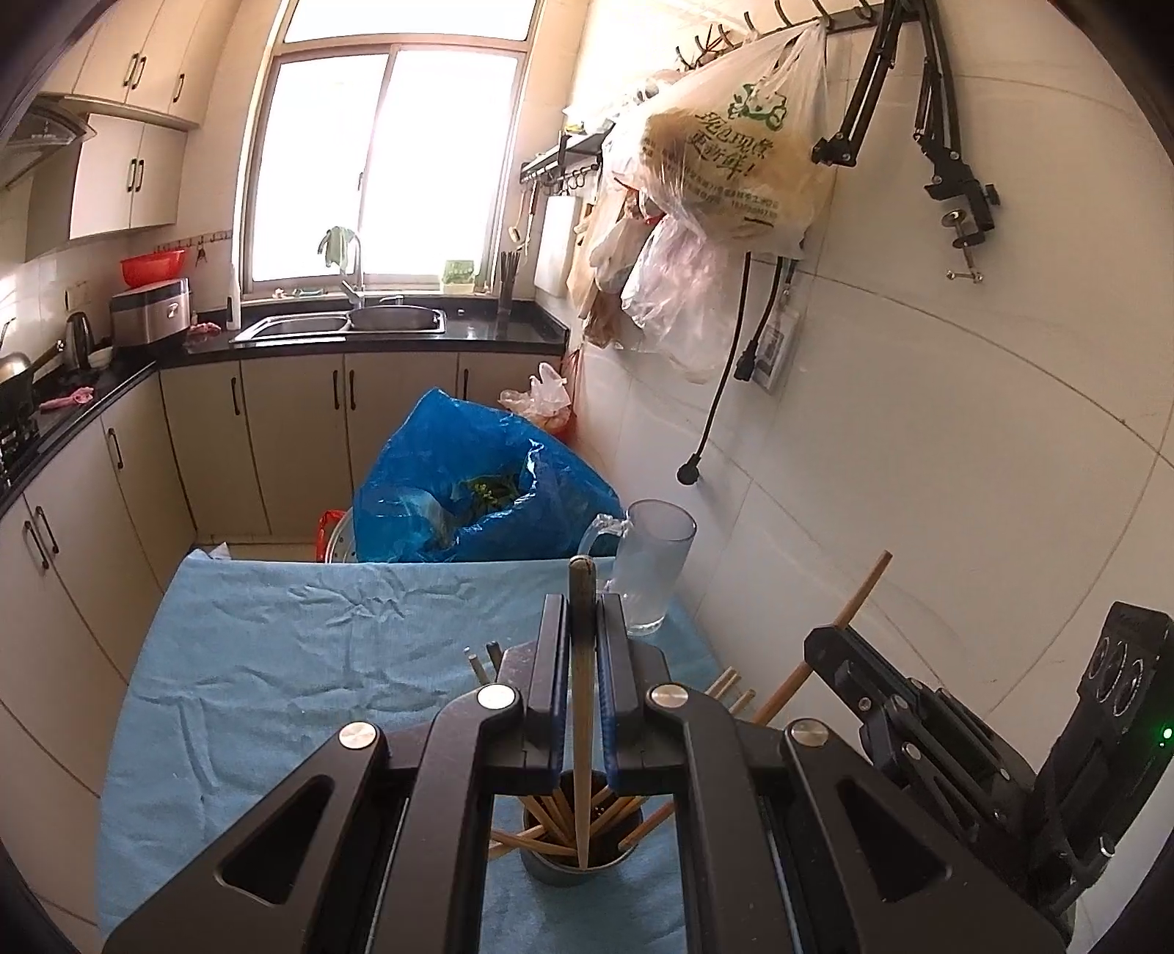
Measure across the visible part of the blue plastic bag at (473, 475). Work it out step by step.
True size ≈ 40.7 cm
Opposite edges: (368, 475), (598, 475)
Size in the image = 598 − 368 = 230 px
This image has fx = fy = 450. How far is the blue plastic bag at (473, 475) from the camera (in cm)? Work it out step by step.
Distance = focal length × true size / size in the image = 450 × 40.7 / 230 = 79.6 cm
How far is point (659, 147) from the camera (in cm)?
39.4
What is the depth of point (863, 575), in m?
0.426
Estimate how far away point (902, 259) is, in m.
0.337
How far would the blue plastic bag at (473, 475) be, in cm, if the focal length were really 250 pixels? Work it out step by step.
Distance = focal length × true size / size in the image = 250 × 40.7 / 230 = 44.2 cm
